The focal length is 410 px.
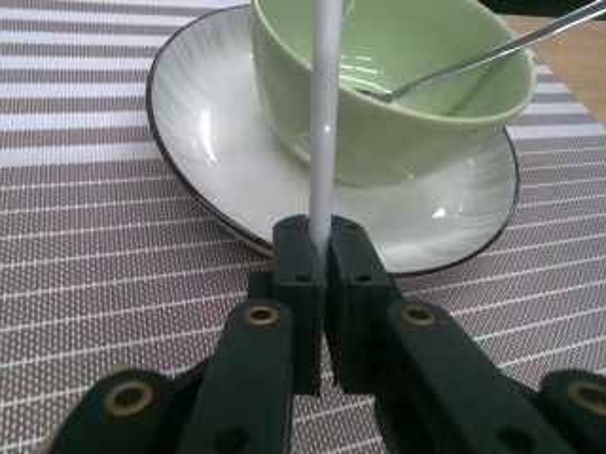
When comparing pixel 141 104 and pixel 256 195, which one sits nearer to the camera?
pixel 256 195

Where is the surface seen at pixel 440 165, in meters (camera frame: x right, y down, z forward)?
(0.057, -0.026, 0.176)

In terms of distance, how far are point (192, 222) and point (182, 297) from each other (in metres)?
0.036

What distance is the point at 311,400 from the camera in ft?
0.496

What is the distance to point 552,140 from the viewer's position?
0.937 feet

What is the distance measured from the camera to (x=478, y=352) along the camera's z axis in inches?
2.54

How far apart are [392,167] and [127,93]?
0.474ft

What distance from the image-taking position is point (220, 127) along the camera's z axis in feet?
0.673

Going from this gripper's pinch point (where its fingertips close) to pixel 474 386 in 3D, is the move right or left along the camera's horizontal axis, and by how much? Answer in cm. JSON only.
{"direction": "right", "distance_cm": 2.2}

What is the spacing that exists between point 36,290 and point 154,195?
6.1 cm

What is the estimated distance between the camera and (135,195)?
17.9 cm

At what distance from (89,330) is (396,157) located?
132 mm

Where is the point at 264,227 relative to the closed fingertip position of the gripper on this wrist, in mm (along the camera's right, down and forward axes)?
(-18, -7, 62)

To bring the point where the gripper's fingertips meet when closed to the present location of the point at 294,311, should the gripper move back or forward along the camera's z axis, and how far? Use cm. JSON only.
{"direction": "back", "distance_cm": 3.5}

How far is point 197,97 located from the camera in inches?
8.12

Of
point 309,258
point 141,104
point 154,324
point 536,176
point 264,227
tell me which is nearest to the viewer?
point 309,258

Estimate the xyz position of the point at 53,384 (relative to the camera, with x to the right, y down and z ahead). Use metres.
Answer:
(-0.084, 0.053, 0.132)

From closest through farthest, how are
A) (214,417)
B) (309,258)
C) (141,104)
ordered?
(214,417) < (309,258) < (141,104)

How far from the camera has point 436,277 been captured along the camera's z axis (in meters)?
0.198

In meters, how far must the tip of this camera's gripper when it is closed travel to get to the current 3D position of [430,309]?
0.045

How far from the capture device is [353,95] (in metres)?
0.136

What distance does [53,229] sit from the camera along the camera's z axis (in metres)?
0.161

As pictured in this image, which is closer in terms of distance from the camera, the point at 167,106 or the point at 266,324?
the point at 266,324

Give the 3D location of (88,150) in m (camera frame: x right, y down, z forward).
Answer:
(-0.101, -0.036, 0.186)

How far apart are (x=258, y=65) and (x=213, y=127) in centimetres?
5.1

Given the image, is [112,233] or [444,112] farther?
[444,112]

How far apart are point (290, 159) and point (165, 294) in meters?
0.088
